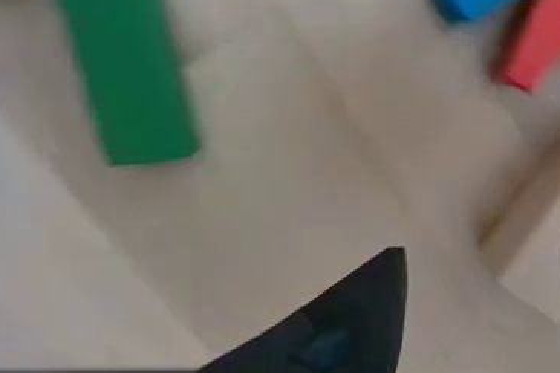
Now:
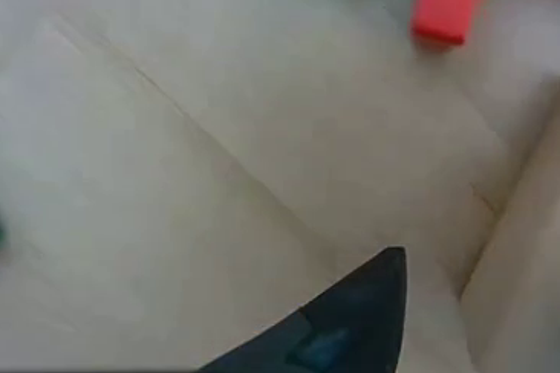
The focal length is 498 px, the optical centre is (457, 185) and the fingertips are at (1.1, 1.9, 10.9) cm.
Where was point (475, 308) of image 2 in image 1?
[491, 254]
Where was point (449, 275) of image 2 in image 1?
[474, 229]
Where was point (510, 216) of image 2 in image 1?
[525, 197]
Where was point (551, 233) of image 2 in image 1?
[551, 215]
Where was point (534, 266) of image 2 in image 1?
[535, 236]
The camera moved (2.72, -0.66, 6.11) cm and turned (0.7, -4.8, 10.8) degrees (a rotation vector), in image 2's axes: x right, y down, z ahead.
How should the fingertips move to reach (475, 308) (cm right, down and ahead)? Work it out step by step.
Match in image 1: (491, 254)
Lens distortion: small
Corrected for the turn = (491, 254) rotated by (-0.7, 4.8, -10.8) degrees = (546, 249)
Parallax in x = 546 - 475 = 71 px
Pixels from centre = 546 - 457 = 89 px
Depth = (focal length * move right - pixels from centre * move ahead) / parallax = (498 * 2.72 - 89 * 6.11) / 71 = (1354.56 - 543.79) / 71 = 810.77 / 71 = 11.4 cm
Right of the camera = (x - centre x) * depth / focal length = (475 - 457) * 11.4 / 498 = 0.4 cm
Down from the camera = (y - centre y) * depth / focal length = (308 - 185) * 11.4 / 498 = 2.8 cm
From the fingertips = (right, down, depth) - fingertips = (0.4, 2.8, 11.4) - (1.1, 1.9, 10.9) = (-0.7, 0.9, 0.5) cm
If I closed now, would that point be between the fingertips? maybe
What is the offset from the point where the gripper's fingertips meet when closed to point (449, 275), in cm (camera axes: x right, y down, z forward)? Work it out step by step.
Match in image 1: (474, 229)
Lens distortion: small
Corrected for the turn = (474, 229) rotated by (-0.7, 4.8, -10.8) degrees = (524, 227)
Parallax in x = 524 - 449 = 75 px
Pixels from centre = 524 - 457 = 67 px
Depth = (focal length * move right - pixels from centre * move ahead) / parallax = (498 * 2.72 - 67 * 6.11) / 75 = (1354.56 - 409.37) / 75 = 945.19 / 75 = 12.6 cm
Right of the camera = (x - centre x) * depth / focal length = (449 - 457) * 12.6 / 498 = -0.2 cm
Down from the camera = (y - centre y) * depth / focal length = (275 - 185) * 12.6 / 498 = 2.3 cm
From the fingertips = (right, down, depth) - fingertips = (-0.2, 2.3, 12.6) - (1.1, 1.9, 10.9) = (-1.3, 0.4, 1.7) cm
If I closed now, would that point be between the fingertips? maybe
